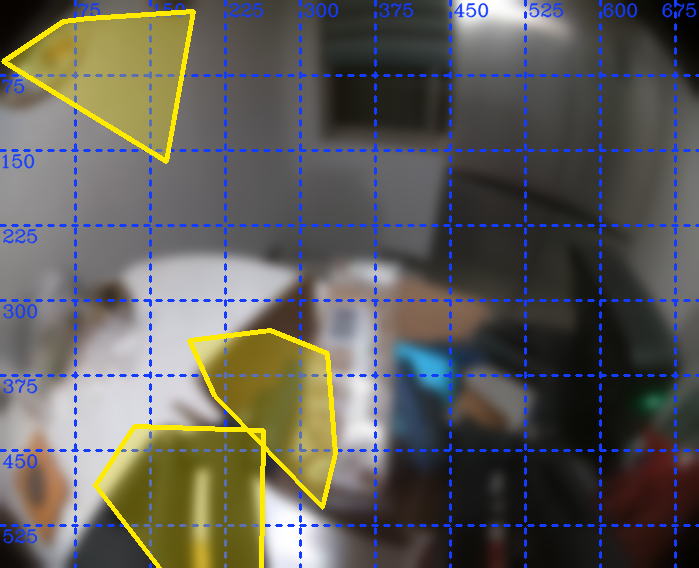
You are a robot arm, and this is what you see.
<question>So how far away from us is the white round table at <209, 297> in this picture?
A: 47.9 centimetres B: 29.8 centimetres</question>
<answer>A</answer>
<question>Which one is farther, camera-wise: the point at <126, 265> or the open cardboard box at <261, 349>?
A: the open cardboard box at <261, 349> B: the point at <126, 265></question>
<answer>B</answer>
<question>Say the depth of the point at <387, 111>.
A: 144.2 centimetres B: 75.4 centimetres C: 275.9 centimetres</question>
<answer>A</answer>
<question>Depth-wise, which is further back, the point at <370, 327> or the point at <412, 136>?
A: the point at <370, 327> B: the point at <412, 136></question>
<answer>B</answer>
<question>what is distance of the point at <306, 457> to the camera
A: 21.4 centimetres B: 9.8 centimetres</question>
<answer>B</answer>
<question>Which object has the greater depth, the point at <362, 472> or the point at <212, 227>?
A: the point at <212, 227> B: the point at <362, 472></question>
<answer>A</answer>
